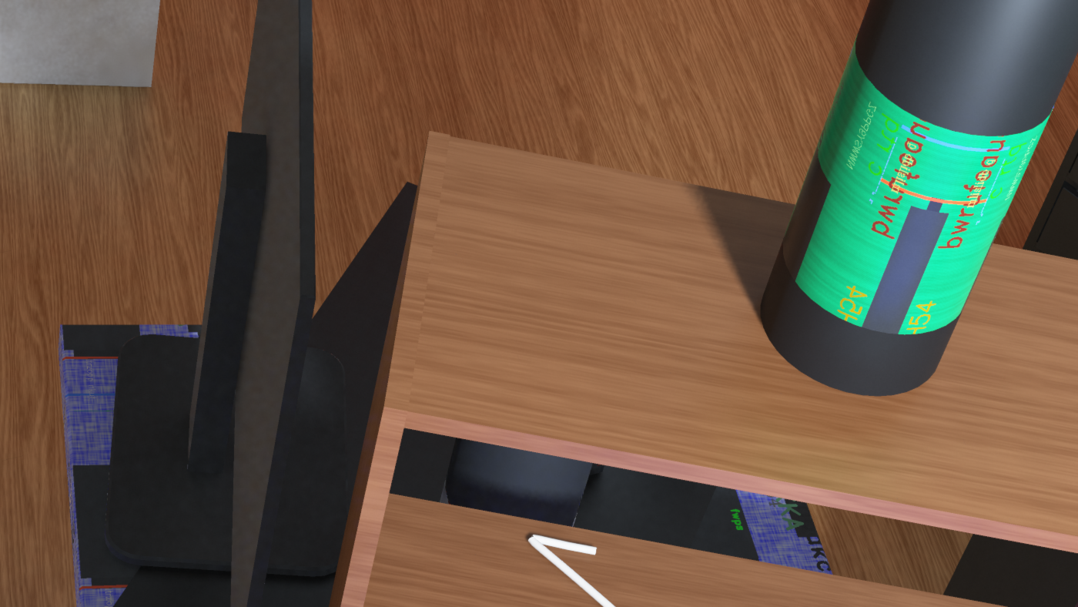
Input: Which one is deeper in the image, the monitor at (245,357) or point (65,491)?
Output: Point (65,491) is the more distant one.
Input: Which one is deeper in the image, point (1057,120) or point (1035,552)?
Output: Point (1057,120) is the more distant one.
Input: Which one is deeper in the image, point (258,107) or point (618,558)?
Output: Point (258,107) is the more distant one.
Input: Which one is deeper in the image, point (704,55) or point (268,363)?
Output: Point (704,55) is the more distant one.
